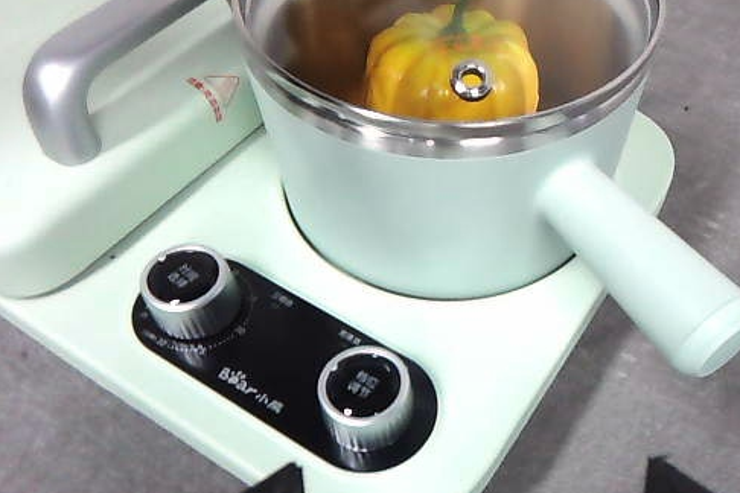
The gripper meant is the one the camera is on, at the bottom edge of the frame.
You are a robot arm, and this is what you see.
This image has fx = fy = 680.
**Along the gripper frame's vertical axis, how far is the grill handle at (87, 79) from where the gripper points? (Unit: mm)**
up 62 mm

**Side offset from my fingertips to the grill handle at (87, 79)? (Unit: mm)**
left 148 mm

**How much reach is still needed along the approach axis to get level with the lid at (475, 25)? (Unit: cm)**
23.3 cm

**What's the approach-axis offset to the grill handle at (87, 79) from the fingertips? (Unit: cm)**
17.5 cm

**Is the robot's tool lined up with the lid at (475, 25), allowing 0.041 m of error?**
nope

